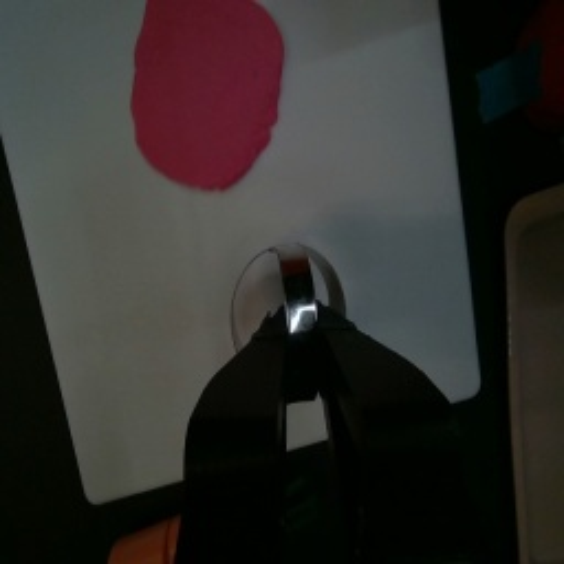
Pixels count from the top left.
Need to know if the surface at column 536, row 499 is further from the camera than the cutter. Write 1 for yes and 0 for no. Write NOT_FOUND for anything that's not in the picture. 1
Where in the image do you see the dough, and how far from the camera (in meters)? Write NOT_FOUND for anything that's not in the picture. column 210, row 89, 0.208 m
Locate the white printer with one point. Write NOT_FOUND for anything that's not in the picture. NOT_FOUND
